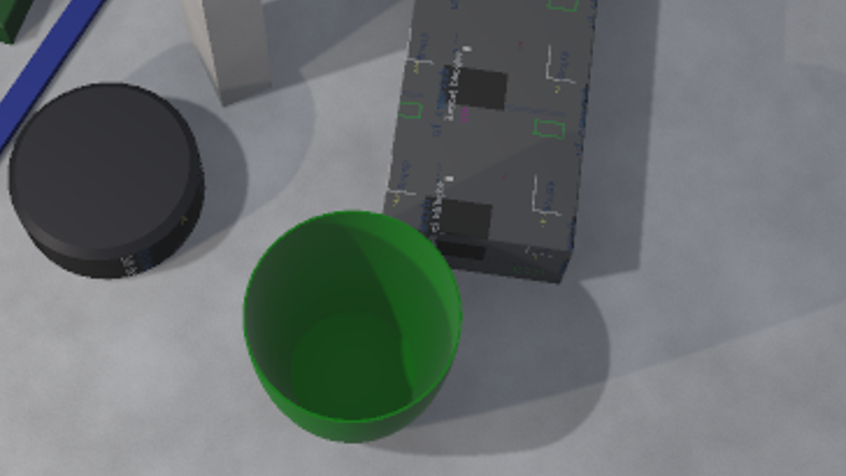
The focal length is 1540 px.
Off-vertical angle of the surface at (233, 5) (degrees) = 0 deg
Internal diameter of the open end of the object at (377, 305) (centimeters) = 8.2 cm
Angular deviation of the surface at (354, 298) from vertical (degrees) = 18 deg
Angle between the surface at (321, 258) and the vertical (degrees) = 7 deg
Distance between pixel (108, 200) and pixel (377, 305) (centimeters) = 12.7 cm
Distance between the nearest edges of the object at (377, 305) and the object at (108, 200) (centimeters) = 5.8 cm
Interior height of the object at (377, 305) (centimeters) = 9.1 cm
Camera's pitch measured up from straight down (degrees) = 19 deg
